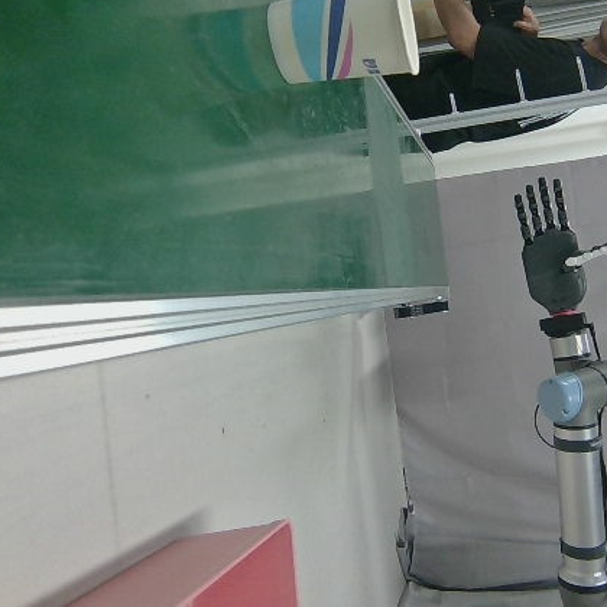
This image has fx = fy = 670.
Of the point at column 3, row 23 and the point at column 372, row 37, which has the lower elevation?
It's the point at column 3, row 23.
